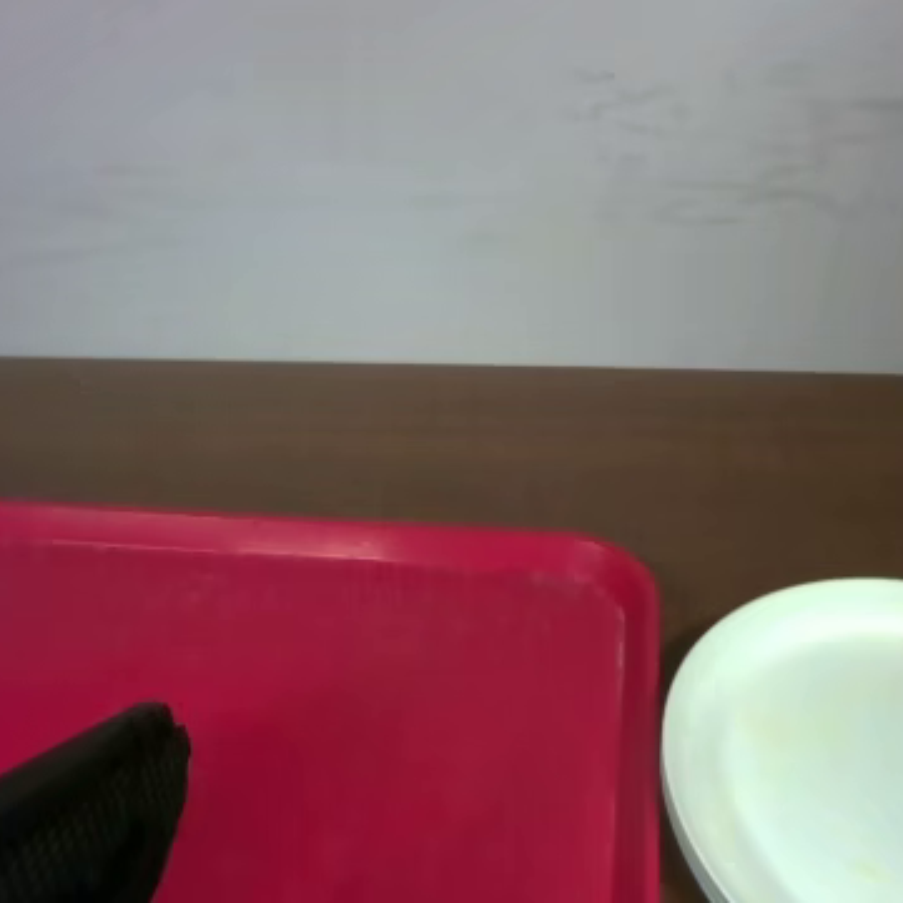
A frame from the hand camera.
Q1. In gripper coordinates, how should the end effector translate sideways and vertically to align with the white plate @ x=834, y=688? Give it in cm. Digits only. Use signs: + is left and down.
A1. [-11, 15]

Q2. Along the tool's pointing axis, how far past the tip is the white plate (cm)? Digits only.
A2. 19

